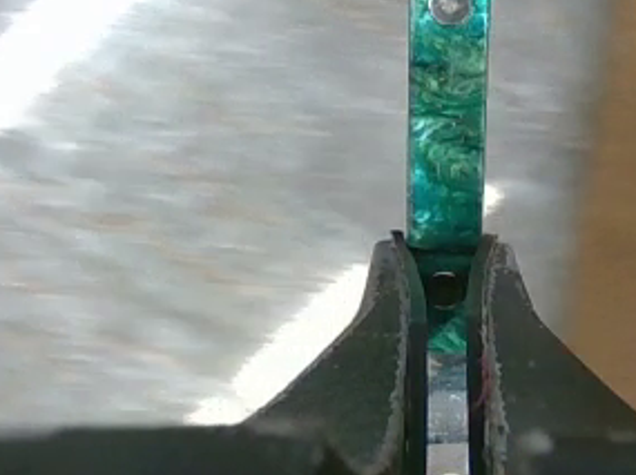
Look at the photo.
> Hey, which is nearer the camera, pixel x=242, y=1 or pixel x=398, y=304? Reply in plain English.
That would be pixel x=398, y=304.
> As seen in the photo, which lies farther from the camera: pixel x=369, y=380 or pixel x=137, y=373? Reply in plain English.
Pixel x=137, y=373 is further away.
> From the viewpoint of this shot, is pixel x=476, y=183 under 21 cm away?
yep
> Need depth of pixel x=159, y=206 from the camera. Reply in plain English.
About 27.3 cm from the camera.
